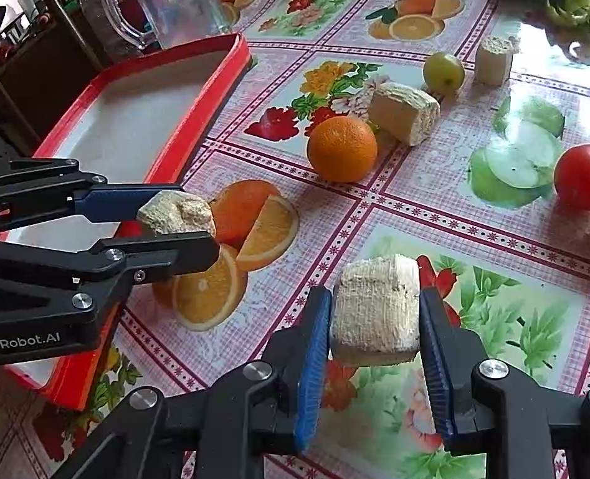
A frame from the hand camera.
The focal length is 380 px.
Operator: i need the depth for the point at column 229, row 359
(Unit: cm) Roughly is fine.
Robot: 16 centimeters
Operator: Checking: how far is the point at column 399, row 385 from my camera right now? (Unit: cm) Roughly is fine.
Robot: 13 centimeters
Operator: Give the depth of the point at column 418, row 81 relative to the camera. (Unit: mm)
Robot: 221 millimeters
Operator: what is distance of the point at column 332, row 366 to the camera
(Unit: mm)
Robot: 146 millimeters
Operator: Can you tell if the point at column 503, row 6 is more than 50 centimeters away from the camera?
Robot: no
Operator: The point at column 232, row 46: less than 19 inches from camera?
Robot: yes
